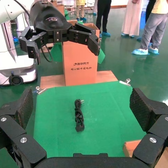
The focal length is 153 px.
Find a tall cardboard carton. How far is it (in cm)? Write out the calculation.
Pixel: (80, 59)
Edge pixels: (63, 63), (97, 62)
Span in pixels = sqrt((97 - 63)**2 + (63 - 62)**2) = 34 px
Real span ~ 40.2 cm
Distance = focal length * real span / span in pixels = 153 * 40.2 / 34 = 180.9 cm
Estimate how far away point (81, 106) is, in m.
0.844
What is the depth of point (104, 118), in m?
0.769
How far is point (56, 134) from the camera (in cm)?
69.3
